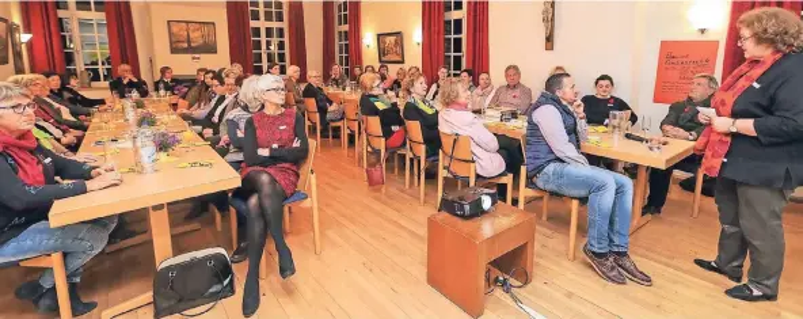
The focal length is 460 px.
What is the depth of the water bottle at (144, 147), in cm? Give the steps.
Endpoints: (142, 127), (149, 173)
True size ≈ 22.3 cm
Size in pixels = √((149 - 142)² + (173 - 127)²) = 47 px
Depth = focal length × true size / size in pixels = 460 × 22.3 / 47 = 218.3 cm
